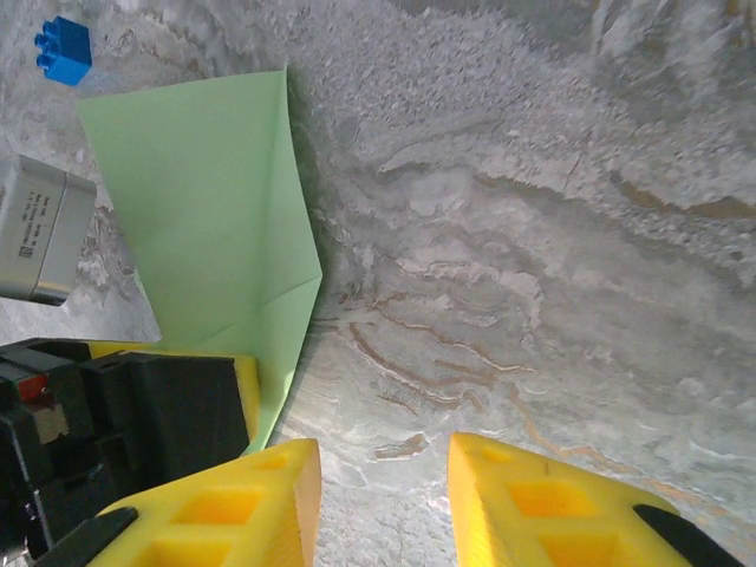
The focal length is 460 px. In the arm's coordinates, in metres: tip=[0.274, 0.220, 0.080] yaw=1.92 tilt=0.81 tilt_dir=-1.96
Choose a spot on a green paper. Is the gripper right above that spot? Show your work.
Green paper: at (195, 156)
Going straight down, the gripper lands at: (511, 406)
Gap right in the image ≈ -0.149 m
Gap up in the image ≈ 0.110 m
Image right, in the arm's axes = (cos(yaw), sin(yaw)) = (cos(1.92), sin(1.92)) = (-0.342, 0.940)
Image up, in the arm's axes = (-sin(yaw), cos(yaw)) = (-0.940, -0.342)
Move = gap right · image right + gap up · image up = -0.149 · (-0.342, 0.940) + 0.110 · (-0.940, -0.342) = (-0.052, -0.178) m
New position = tip + move = (0.274, 0.220) + (-0.052, -0.178) = (0.222, 0.042) m
Distance to move = √((-0.052)² + (-0.178)²) = 0.185 m
Lined up (within 0.02 m)? 0.185 ≥ 0.02, so no
